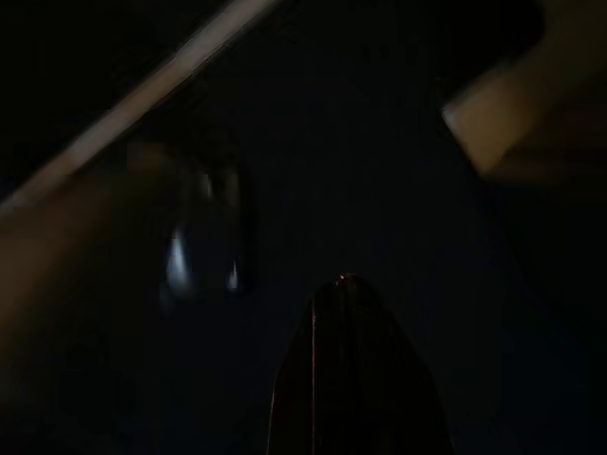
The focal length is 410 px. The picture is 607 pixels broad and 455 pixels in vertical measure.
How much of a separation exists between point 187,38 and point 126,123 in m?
0.156

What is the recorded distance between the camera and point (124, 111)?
23.55 inches

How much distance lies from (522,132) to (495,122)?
0.065m

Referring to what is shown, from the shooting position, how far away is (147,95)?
59.9cm

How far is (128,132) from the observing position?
0.597 meters

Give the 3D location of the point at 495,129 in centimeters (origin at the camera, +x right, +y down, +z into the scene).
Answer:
(35.5, -18.3, 74.5)

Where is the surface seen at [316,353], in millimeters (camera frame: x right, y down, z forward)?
(2, 24, 79)

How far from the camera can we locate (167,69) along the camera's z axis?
60.0cm

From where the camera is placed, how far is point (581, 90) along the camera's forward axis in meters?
0.800

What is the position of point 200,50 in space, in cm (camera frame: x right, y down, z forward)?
(-15.4, -26.6, 60.1)

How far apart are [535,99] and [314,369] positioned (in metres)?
0.879

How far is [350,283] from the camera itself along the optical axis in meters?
0.100

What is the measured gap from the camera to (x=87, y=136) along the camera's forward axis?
0.594 meters

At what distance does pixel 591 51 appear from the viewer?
795mm

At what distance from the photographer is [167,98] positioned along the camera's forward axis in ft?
1.972
